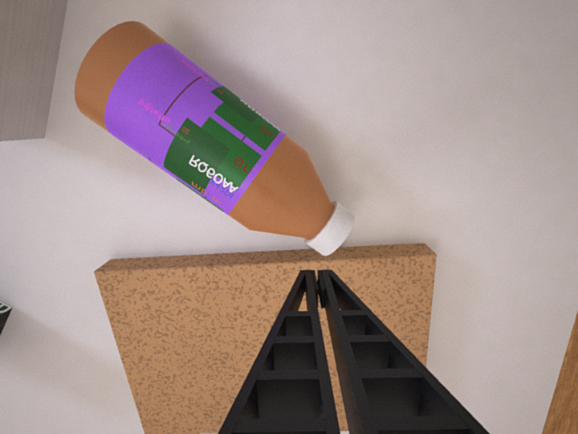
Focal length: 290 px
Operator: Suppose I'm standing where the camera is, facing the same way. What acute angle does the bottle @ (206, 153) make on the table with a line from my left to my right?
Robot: About 37 deg.
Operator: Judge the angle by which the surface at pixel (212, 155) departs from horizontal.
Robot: About 3 deg.
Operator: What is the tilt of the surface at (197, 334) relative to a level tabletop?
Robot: About 0 deg.
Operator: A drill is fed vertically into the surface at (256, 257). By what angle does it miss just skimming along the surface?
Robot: About 0 deg.
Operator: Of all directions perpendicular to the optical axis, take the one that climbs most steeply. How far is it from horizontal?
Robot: About 18 deg.
